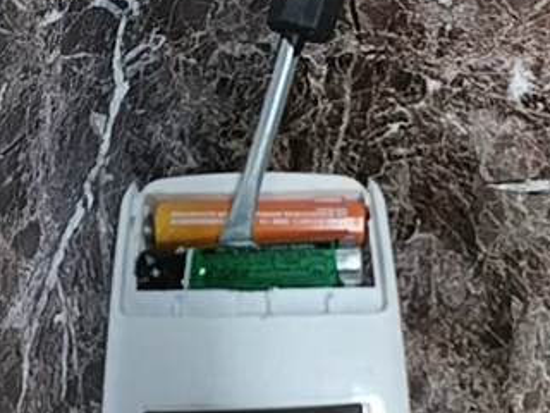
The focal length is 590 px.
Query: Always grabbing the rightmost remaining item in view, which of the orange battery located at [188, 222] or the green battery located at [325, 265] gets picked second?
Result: the orange battery
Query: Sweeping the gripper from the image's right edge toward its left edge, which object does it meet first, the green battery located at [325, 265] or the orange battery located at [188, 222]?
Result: the green battery
